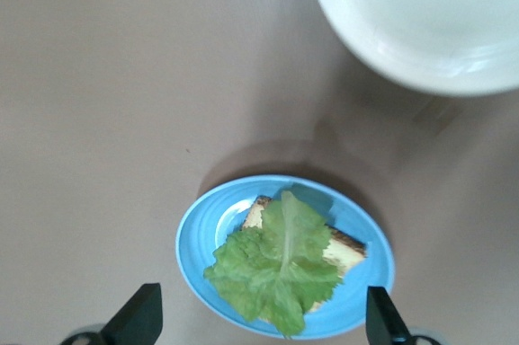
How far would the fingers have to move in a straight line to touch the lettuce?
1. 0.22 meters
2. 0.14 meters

2

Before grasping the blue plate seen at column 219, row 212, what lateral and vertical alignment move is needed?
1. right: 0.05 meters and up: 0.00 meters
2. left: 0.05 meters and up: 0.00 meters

2

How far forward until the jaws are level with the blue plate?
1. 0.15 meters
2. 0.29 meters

1

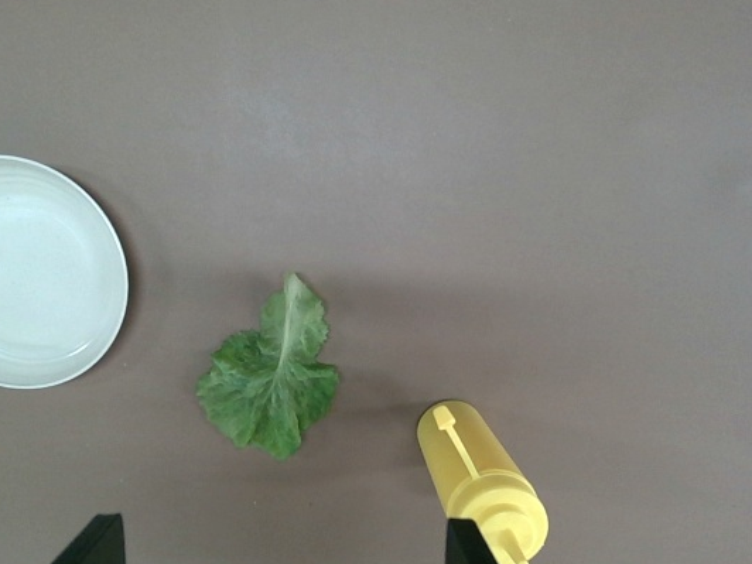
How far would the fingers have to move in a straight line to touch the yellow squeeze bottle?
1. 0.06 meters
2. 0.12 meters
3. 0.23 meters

3

